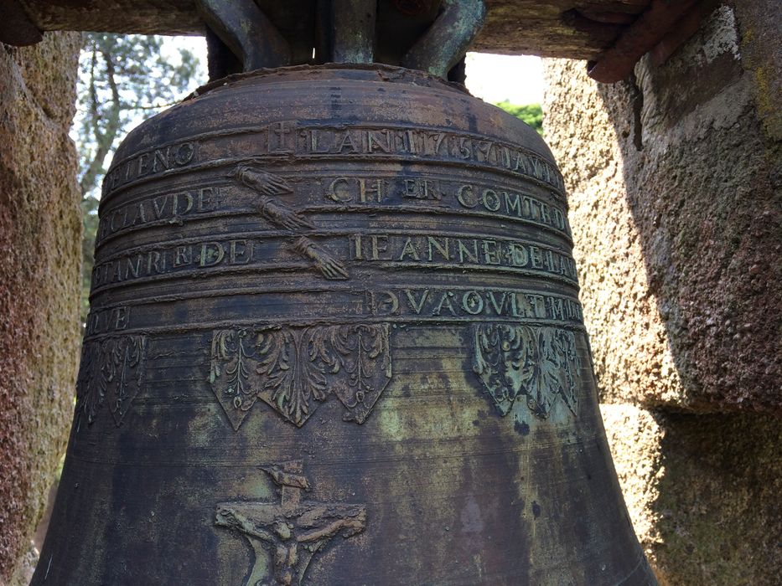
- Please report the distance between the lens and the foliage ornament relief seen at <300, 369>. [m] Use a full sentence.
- The depth of the foliage ornament relief seen at <300, 369> is 0.753m.
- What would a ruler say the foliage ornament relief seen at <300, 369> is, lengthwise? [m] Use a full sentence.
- The physical length of the foliage ornament relief seen at <300, 369> comes to roughly 0.130m.
